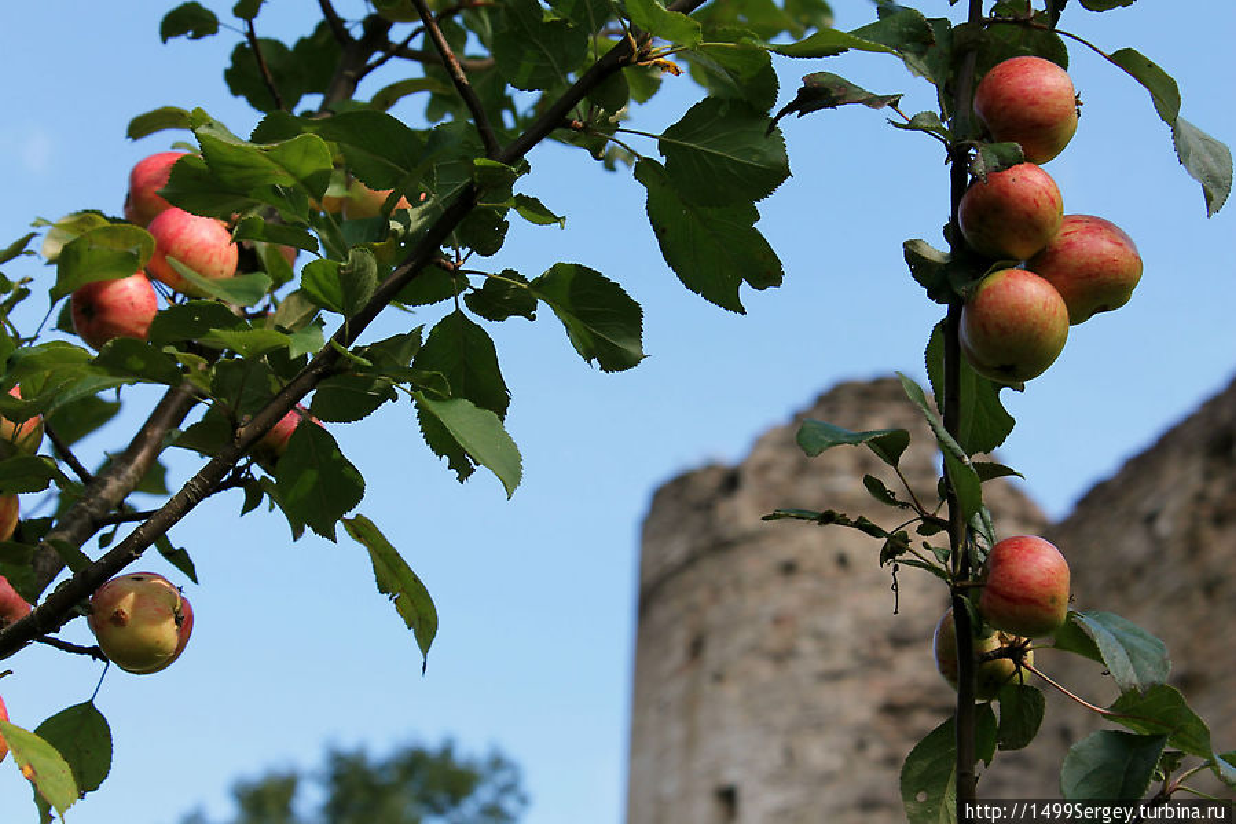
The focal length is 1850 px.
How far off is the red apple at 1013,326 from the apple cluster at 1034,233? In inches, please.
2.4 inches
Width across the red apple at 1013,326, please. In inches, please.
2.2 inches
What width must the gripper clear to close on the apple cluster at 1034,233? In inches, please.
3.2 inches
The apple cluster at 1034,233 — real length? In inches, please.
6.2 inches
